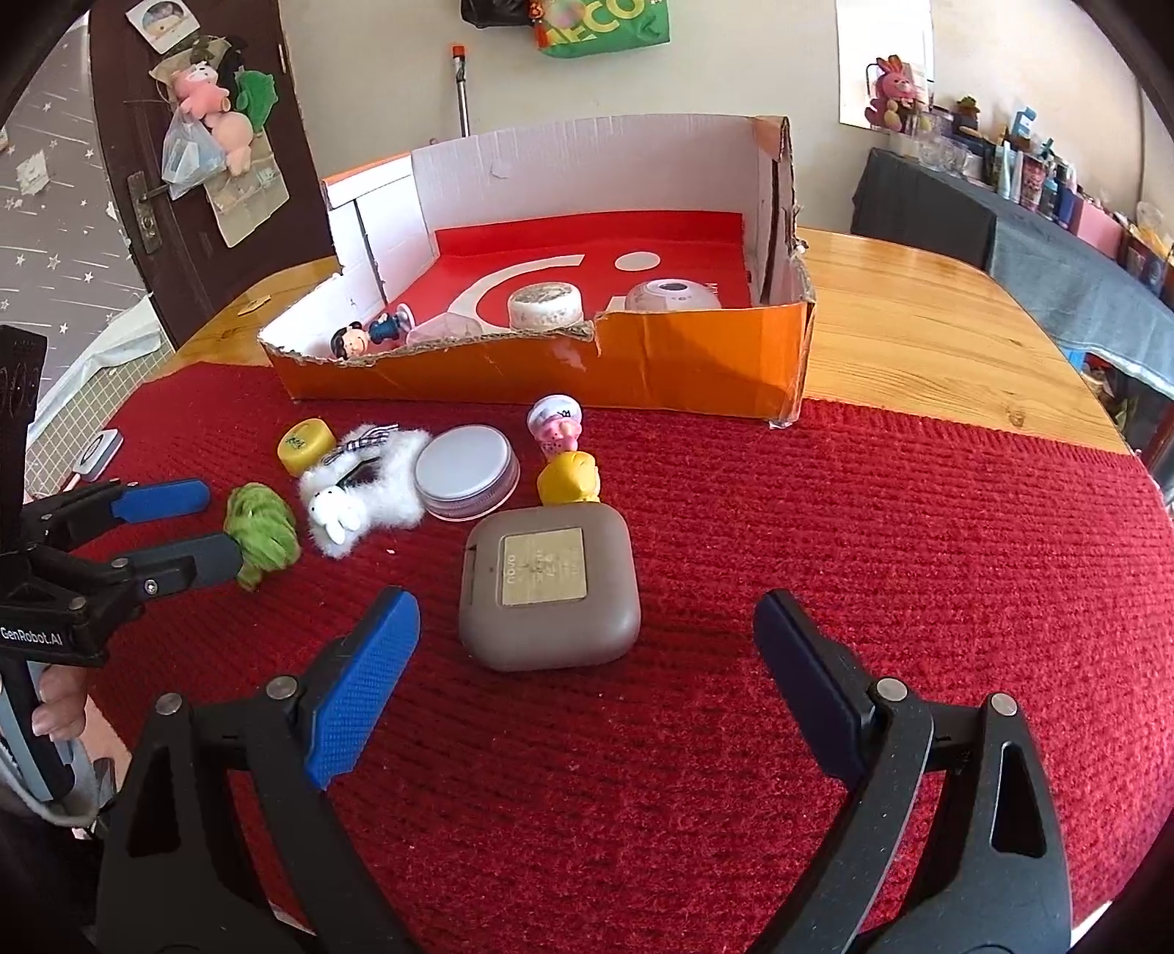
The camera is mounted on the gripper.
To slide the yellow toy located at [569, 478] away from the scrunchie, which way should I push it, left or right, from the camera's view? Right.
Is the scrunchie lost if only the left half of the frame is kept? No.
